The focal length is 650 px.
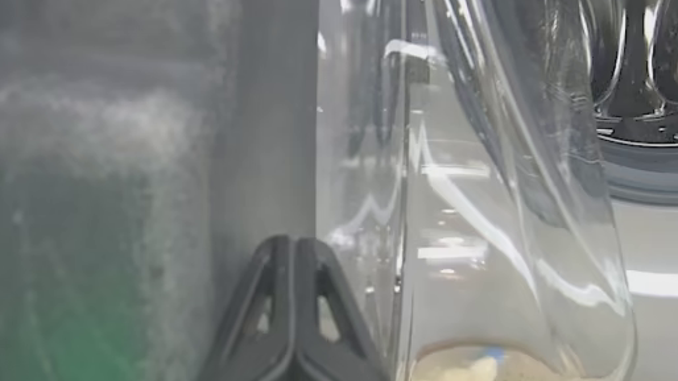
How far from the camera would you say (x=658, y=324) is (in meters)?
0.56

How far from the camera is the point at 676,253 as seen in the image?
0.54 m

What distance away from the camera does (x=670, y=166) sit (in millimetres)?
515

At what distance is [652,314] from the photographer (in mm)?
556
